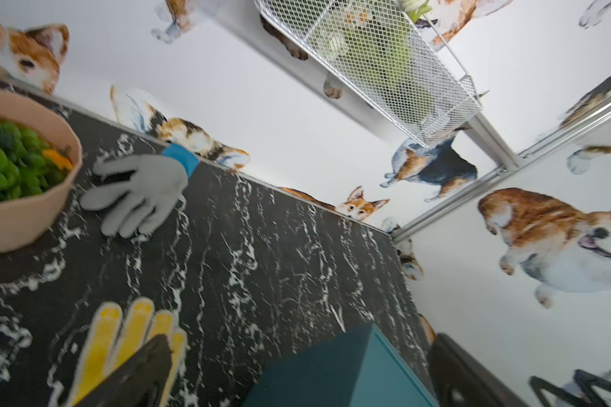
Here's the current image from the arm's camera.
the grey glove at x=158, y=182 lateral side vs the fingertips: left
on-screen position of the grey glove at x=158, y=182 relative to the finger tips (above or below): above
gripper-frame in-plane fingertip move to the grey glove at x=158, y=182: 243 millimetres to the left, then 94 millimetres down
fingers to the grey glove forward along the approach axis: 351 millimetres
